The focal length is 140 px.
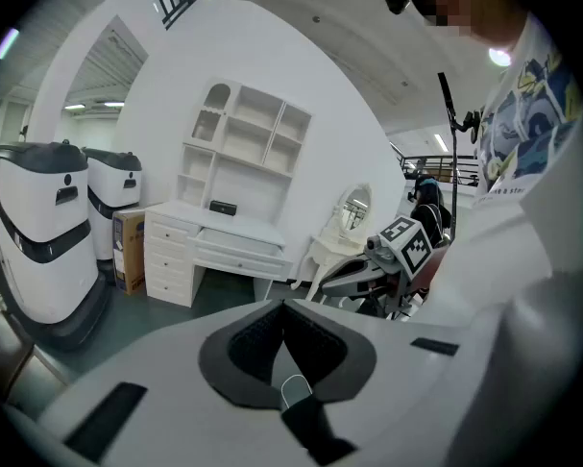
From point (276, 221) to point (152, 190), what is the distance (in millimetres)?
1296

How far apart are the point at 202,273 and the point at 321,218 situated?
139.1cm

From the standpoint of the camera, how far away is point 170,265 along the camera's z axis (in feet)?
2.588

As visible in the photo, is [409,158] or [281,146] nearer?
[281,146]

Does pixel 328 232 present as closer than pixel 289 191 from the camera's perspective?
No

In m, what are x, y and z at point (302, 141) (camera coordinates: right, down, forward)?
(0.098, -0.794, 1.124)

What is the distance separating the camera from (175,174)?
901 millimetres

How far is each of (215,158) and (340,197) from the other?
4.447 feet

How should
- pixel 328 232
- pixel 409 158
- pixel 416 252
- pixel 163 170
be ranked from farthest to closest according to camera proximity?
1. pixel 409 158
2. pixel 328 232
3. pixel 163 170
4. pixel 416 252

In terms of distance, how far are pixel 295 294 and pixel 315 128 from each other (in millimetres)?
1911

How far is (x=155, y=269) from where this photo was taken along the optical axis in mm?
758

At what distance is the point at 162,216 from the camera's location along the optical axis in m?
0.688

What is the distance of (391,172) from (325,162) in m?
1.144

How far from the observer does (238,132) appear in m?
1.116

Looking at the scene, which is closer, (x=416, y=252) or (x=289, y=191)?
(x=416, y=252)

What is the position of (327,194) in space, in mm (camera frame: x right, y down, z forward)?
(397, -431, 1560)

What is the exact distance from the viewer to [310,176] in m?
1.422

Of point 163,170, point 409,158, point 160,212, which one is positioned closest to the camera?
point 160,212

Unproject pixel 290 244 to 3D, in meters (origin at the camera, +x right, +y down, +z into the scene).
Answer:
(-0.011, 0.124, 1.618)

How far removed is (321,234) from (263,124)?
132.7cm

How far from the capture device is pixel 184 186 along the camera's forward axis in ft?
3.634

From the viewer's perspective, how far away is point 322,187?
151.3 centimetres

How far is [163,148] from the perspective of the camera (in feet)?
3.154
